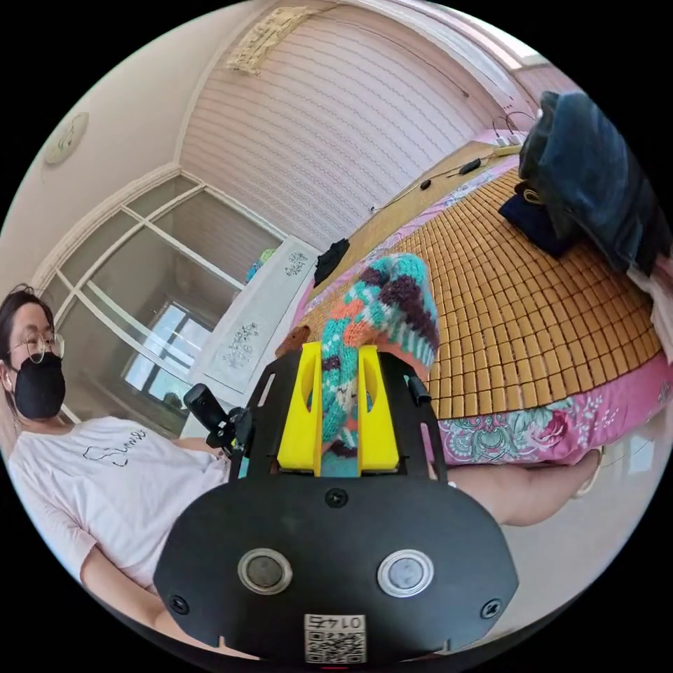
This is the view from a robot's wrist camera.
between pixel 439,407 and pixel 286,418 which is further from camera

pixel 439,407

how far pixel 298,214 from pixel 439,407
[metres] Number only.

2.248

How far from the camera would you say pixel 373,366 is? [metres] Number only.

0.095

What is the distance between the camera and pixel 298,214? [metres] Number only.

1.865

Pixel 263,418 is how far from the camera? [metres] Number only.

0.072

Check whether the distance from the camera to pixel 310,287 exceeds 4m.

No

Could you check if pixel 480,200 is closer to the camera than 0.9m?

Yes

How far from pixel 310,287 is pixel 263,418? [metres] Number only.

1.896

